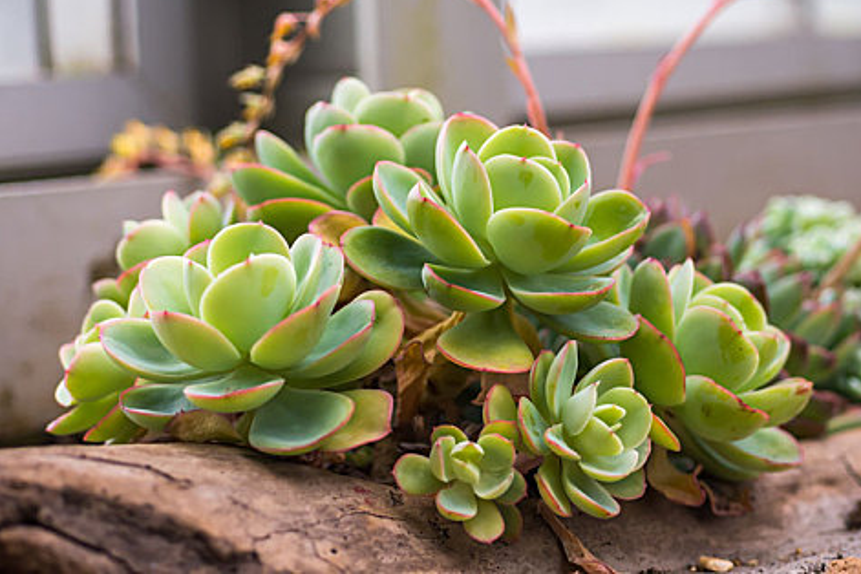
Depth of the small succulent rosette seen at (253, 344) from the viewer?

14.3 in

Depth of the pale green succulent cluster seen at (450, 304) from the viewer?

15.0 in

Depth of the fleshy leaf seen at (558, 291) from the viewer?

14.9 in

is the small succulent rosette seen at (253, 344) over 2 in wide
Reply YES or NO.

YES

